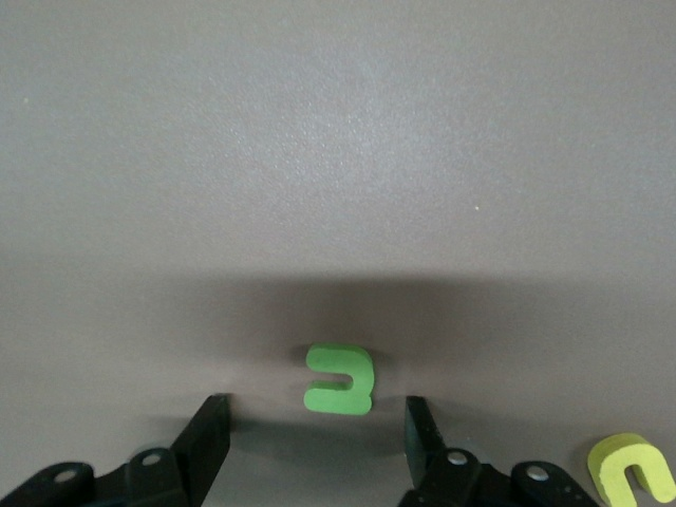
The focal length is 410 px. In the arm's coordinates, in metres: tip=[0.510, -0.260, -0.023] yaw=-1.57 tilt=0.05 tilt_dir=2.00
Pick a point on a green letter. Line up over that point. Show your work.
Green letter: at (361, 379)
Going straight down, the gripper lands at: (315, 412)
Gap right in the image ≈ 0.018 m
Gap up in the image ≈ 0.021 m
Image right, in the arm's axes = (cos(yaw), sin(yaw)) = (cos(-1.57), sin(-1.57)) = (0.001, -1.000)
Image up, in the arm's axes = (-sin(yaw), cos(yaw)) = (1.000, 0.001)
Move = gap right × image right + gap up × image up = 0.018 × (0.001, -1.000) + 0.021 × (1.000, 0.001) = (0.021, -0.018) m
New position = tip + move = (0.510, -0.260) + (0.021, -0.018) = (0.531, -0.278) m
Distance to move = √(0.021² + (-0.018)²) = 0.028 m
Lined up to begin with (within 0.02 m)? 0.028 ≥ 0.02, so no
